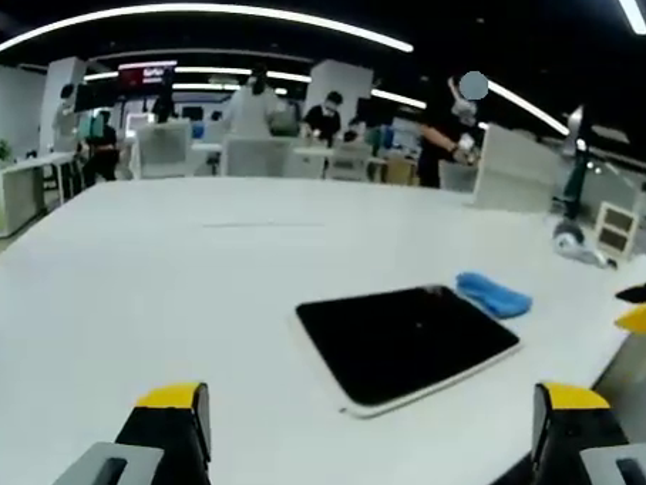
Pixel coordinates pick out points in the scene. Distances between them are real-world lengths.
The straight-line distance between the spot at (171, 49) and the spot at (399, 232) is 589.3 centimetres.
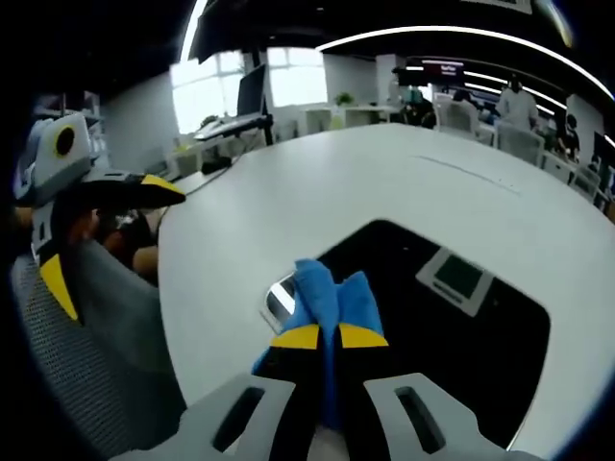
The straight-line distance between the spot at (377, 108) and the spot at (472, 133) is 257.1 centimetres.
